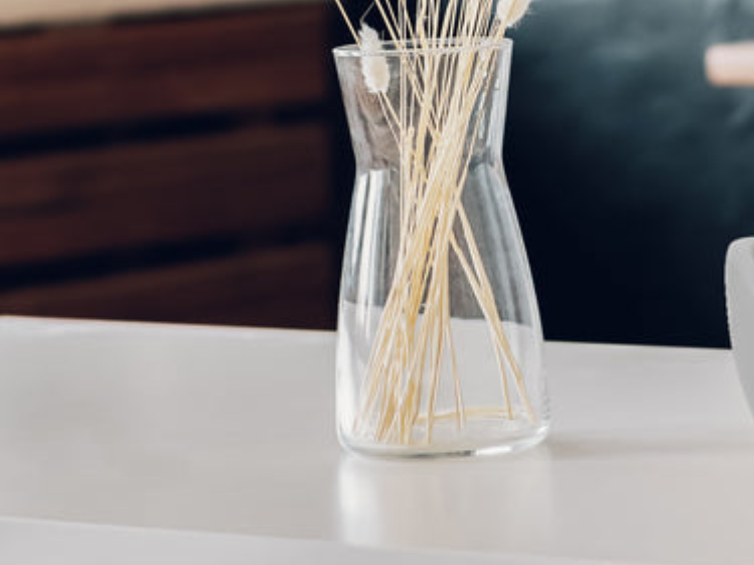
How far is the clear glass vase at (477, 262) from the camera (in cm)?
307.2
